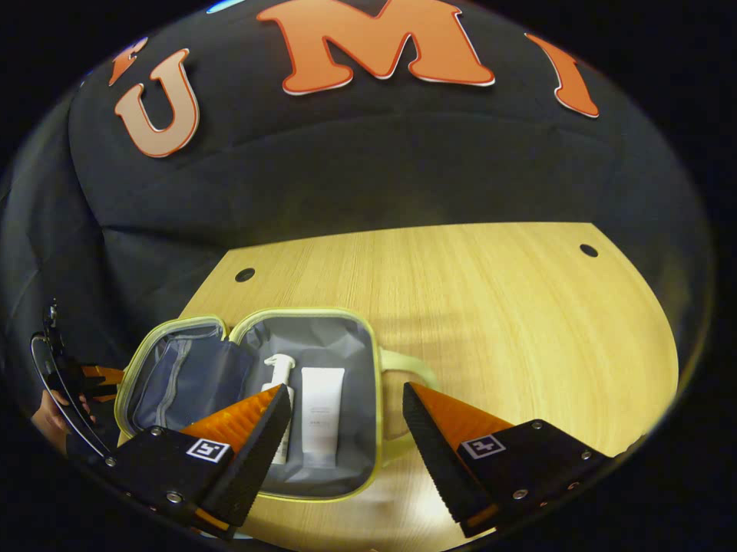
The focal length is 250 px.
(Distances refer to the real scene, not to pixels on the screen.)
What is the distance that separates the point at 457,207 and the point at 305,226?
1.148ft

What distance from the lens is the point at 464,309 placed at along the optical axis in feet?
1.25

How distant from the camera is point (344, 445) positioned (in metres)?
0.22

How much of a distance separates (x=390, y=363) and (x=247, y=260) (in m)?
0.47

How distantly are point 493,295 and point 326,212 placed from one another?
386 mm

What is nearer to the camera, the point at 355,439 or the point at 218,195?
the point at 355,439

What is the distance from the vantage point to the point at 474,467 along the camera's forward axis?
54 mm

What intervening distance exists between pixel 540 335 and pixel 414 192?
0.38m

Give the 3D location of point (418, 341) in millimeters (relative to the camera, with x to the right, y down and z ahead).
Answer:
(74, 104, 348)

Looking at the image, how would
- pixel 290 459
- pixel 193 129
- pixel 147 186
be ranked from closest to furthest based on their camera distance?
pixel 290 459 → pixel 193 129 → pixel 147 186

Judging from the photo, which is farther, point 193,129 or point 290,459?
point 193,129

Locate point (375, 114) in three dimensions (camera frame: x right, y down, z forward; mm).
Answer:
(22, -306, 341)

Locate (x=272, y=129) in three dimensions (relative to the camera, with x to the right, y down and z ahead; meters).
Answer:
(-0.153, -0.300, 0.351)

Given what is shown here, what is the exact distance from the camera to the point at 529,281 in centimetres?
40.3

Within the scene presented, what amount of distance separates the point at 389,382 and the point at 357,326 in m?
0.09

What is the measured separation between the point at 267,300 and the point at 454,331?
0.34m

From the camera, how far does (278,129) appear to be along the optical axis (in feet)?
1.16

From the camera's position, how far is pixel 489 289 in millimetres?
405

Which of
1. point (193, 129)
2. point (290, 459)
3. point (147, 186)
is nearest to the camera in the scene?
point (290, 459)

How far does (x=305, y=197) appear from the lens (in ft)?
1.63

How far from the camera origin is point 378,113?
1.108 ft

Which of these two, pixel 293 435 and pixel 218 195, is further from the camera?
pixel 218 195

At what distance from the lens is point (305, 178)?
0.45m
